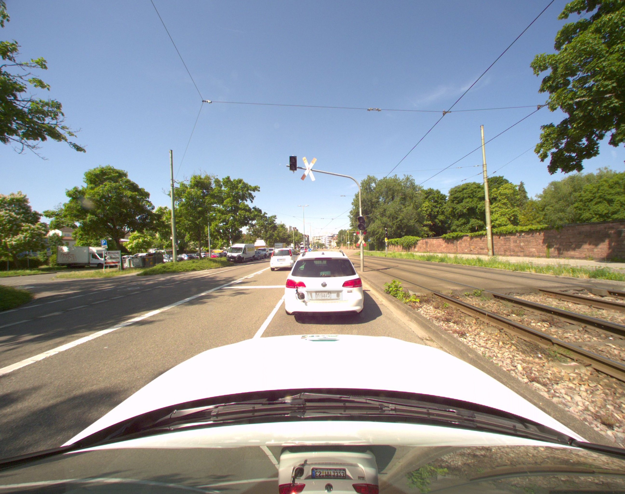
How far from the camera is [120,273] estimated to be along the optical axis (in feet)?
62.8

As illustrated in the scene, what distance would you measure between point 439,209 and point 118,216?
79.5 metres

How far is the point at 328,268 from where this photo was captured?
461cm

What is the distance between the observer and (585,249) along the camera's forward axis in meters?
12.9

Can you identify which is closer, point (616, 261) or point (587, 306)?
point (587, 306)

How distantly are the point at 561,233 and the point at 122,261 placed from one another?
116ft

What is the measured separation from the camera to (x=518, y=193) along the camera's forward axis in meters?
66.4

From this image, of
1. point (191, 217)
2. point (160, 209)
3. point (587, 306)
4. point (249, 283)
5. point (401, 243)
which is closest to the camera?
point (587, 306)

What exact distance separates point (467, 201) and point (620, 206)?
32023mm

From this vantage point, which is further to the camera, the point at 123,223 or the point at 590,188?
the point at 590,188

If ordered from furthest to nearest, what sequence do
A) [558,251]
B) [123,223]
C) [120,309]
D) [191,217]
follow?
[123,223], [191,217], [558,251], [120,309]

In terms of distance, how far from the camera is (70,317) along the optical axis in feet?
19.1

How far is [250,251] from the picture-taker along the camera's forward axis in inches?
1281

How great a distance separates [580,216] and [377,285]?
73.0 metres

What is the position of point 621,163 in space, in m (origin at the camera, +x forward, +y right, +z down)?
(9.95, 12.98, -3.46)

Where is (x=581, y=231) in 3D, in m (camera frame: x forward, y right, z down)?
(13.01, 14.71, -0.78)

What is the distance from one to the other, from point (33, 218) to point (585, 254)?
52066mm

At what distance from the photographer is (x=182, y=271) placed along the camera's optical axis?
1956 cm

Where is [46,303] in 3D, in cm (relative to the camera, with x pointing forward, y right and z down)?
(821, -949, 201)

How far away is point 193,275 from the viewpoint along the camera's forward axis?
51.2 feet

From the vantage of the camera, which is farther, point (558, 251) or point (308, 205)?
point (308, 205)

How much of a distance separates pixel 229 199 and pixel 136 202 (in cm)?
1142

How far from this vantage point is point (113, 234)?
23.6 m
